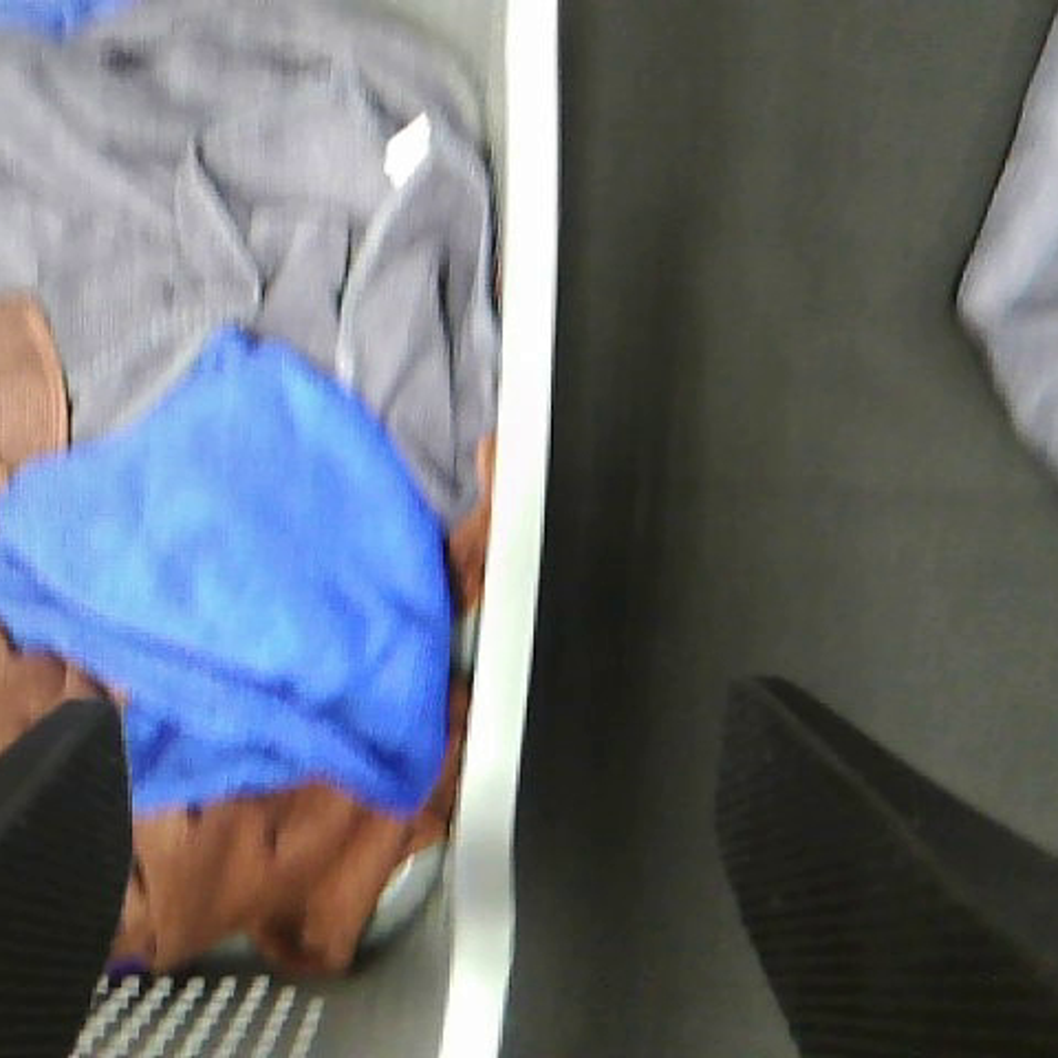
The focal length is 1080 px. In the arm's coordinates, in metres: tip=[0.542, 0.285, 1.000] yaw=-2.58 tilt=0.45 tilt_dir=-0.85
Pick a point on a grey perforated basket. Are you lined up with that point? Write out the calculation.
Grey perforated basket: at (450, 1012)
Where the gripper would land: (445, 644)
Gap right in the image ≈ 0.004 m
Gap up in the image ≈ -0.055 m
Image right, in the arm's axes = (cos(yaw), sin(yaw)) = (cos(-2.58), sin(-2.58)) = (-0.846, -0.533)
Image up, in the arm's axes = (-sin(yaw), cos(yaw)) = (0.533, -0.846)
Move = gap right × image right + gap up × image up = 0.004 × (-0.846, -0.533) + (-0.055) × (0.533, -0.846) = (-0.033, 0.044) m
New position = tip + move = (0.542, 0.285) + (-0.033, 0.044) = (0.509, 0.329) m
Distance to move = √((-0.033)² + 0.044²) = 0.055 m
Lined up (within 0.02 m)? 0.055 ≥ 0.02, so no
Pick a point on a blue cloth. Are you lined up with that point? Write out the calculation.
Blue cloth: at (230, 556)
Where the gripper would land: (445, 644)
Gap right in the image ≈ -0.067 m
Gap up in the image ≈ 0.025 m
Image right, in the arm's axes = (cos(yaw), sin(yaw)) = (cos(-2.58), sin(-2.58)) = (-0.846, -0.533)
Image up, in the arm's axes = (-sin(yaw), cos(yaw)) = (0.533, -0.846)
Move = gap right × image right + gap up × image up = -0.067 × (-0.846, -0.533) + 0.025 × (0.533, -0.846) = (0.070, 0.015) m
New position = tip + move = (0.542, 0.285) + (0.070, 0.015) = (0.612, 0.300) m
Distance to move = √(0.070² + 0.015²) = 0.072 m
Lined up (within 0.02 m)? 0.072 ≥ 0.02, so no
